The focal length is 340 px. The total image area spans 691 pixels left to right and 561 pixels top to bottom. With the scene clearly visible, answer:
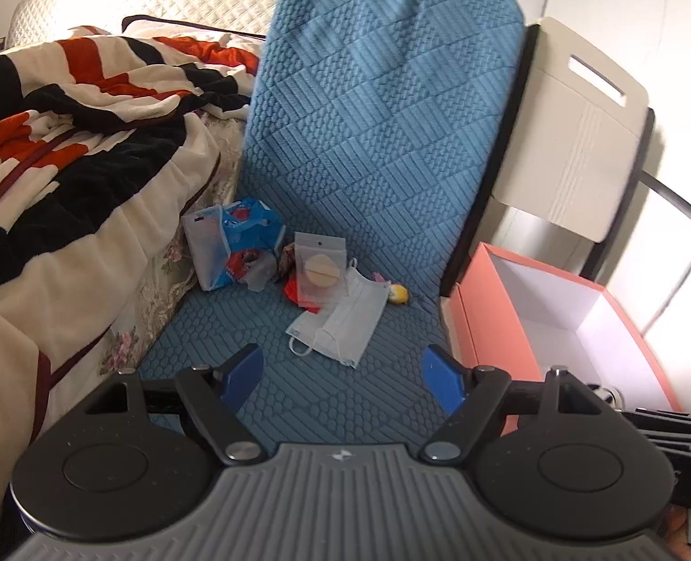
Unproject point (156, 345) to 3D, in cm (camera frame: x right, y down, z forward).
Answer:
(-22.9, 7.9, 36.6)

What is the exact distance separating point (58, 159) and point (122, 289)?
19.1 centimetres

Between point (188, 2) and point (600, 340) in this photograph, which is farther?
point (188, 2)

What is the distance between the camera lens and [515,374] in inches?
13.73

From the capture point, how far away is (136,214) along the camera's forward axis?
0.309m

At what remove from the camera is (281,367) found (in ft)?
1.295

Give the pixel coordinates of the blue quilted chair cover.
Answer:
(381,138)

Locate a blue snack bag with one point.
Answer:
(236, 242)

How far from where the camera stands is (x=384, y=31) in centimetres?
38.9

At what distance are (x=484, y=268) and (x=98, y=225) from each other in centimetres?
50.7

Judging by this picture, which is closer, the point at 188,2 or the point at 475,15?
the point at 475,15

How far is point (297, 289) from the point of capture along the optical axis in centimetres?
48.3

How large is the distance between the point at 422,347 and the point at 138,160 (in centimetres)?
45.5

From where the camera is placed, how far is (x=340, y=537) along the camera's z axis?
0.134ft

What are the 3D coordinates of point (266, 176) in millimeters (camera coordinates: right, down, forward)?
(-123, -162, 511)

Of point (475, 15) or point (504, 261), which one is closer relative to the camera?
point (475, 15)

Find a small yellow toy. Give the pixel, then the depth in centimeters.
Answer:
[398,294], 54.1 centimeters

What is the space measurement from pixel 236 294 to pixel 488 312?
1.171 feet

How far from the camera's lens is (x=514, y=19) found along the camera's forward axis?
0.352m

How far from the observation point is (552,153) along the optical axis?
487 mm
